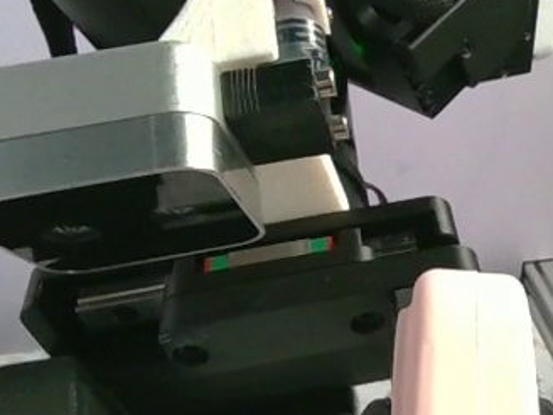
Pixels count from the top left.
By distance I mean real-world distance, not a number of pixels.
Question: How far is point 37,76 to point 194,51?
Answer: about 2.4 cm

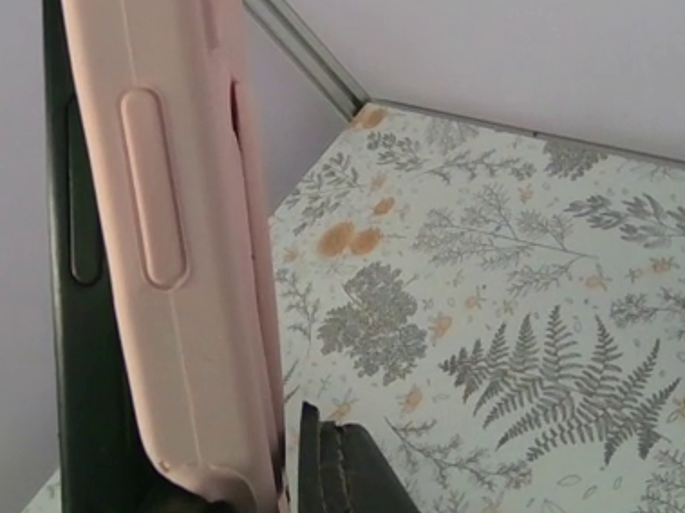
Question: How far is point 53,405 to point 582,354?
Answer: about 57.1 cm

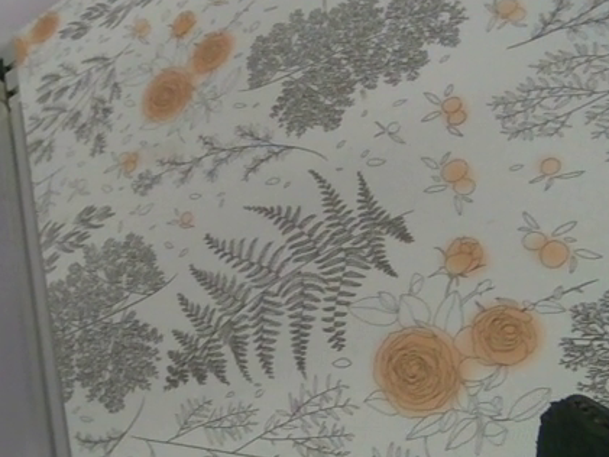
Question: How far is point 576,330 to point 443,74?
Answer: about 14.5 cm

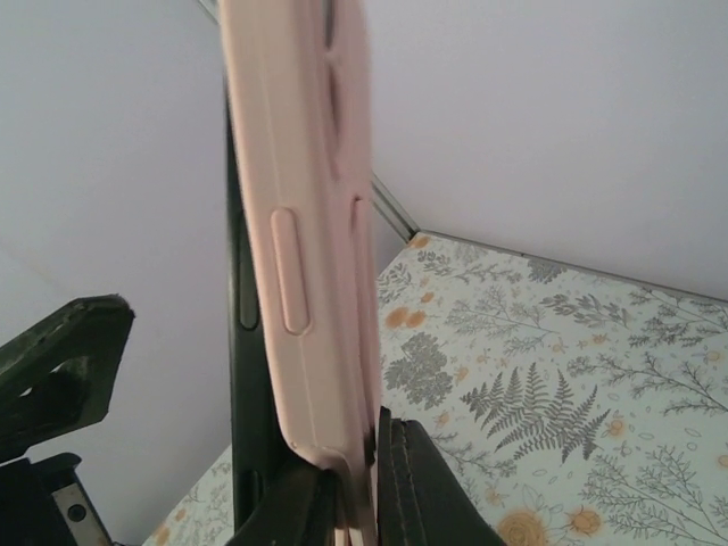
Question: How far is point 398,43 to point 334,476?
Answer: about 47.6 cm

